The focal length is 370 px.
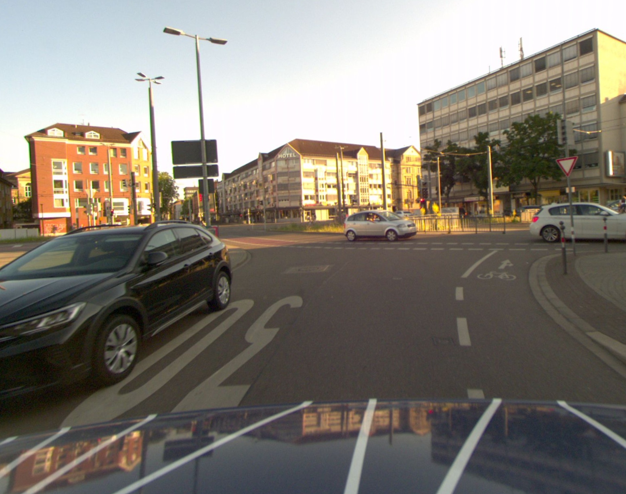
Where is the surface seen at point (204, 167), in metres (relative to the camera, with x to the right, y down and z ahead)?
(-4.11, -3.19, 15.28)

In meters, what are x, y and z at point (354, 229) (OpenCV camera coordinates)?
(2.23, -0.90, 18.38)

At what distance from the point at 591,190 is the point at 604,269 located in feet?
139

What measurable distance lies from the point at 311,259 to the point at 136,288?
9379mm

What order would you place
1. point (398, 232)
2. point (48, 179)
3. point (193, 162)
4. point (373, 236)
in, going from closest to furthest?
point (193, 162)
point (398, 232)
point (373, 236)
point (48, 179)

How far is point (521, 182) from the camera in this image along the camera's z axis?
37.6 m

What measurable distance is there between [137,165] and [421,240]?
246 feet

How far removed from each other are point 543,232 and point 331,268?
815cm

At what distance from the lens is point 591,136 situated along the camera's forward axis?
3433 cm

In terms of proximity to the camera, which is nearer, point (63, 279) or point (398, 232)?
point (63, 279)

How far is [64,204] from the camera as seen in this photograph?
74545 millimetres

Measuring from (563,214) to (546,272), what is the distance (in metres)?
6.71

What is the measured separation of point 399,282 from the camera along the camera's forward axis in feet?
25.2

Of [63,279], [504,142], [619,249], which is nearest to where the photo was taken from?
[63,279]

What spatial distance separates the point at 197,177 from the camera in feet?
51.0

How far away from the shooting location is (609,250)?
1025 centimetres

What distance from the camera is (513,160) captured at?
121ft

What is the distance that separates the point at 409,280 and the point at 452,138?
171ft

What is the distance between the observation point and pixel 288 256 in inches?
601

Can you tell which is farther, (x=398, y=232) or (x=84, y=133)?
(x=84, y=133)

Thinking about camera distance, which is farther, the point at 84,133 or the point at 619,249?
the point at 84,133

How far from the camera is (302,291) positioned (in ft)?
25.8

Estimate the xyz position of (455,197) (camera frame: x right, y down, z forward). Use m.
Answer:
(21.47, -7.23, 51.51)
